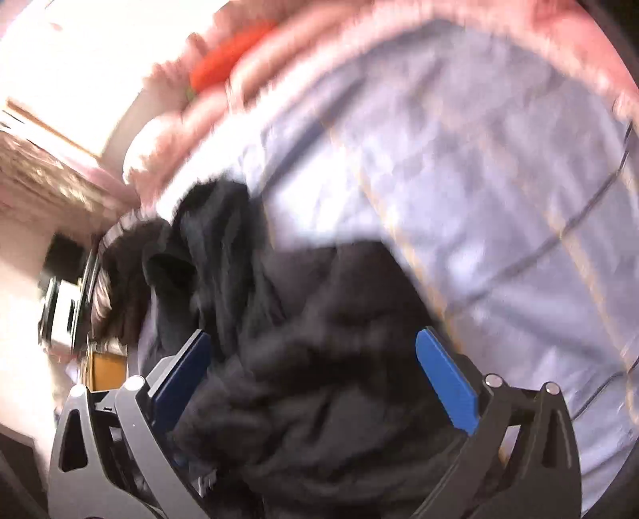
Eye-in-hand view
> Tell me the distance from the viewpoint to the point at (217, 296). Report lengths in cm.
33.9 cm.
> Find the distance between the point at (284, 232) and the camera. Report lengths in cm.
37.4 cm.
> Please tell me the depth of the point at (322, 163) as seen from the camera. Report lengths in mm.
384 mm.
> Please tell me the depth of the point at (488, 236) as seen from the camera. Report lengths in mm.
206 mm.
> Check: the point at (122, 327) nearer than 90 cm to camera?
Yes.
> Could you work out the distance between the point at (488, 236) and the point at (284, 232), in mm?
281 mm.
